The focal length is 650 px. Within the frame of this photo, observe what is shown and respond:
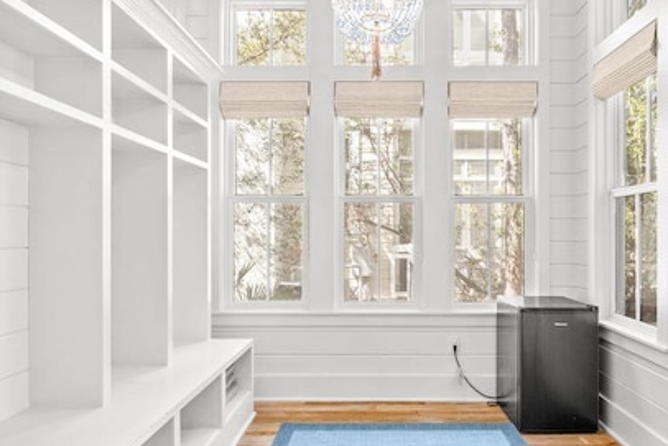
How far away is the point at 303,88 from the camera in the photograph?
14.5 feet

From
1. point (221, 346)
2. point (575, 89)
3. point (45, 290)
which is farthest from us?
point (575, 89)

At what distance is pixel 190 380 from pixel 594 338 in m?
2.28

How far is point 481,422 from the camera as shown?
3.87 meters

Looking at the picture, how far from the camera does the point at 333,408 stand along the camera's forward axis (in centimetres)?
421

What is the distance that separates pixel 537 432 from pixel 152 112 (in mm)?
2706

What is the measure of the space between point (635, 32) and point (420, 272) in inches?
79.0

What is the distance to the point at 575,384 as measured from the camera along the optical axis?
363cm

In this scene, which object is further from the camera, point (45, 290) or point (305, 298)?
point (305, 298)

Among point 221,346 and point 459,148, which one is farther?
point 459,148

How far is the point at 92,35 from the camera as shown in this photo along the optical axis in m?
2.45

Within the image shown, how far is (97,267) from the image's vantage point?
2.42 meters

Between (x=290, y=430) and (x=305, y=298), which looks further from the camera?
(x=305, y=298)

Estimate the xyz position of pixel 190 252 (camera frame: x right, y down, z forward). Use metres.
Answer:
(-0.82, 0.17, 3.79)

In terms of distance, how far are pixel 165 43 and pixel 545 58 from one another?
8.45 ft

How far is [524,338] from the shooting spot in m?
3.65

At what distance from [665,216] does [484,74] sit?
1835 mm

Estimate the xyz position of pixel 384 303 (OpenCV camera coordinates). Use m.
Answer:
(0.36, 0.57, 4.51)

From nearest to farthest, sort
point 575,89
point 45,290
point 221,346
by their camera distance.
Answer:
1. point 45,290
2. point 221,346
3. point 575,89

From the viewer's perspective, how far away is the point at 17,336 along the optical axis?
2.46m

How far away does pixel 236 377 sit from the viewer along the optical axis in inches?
159

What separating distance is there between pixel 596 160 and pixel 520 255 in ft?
2.92

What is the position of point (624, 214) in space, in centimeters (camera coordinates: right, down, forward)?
(171, -5, 371)
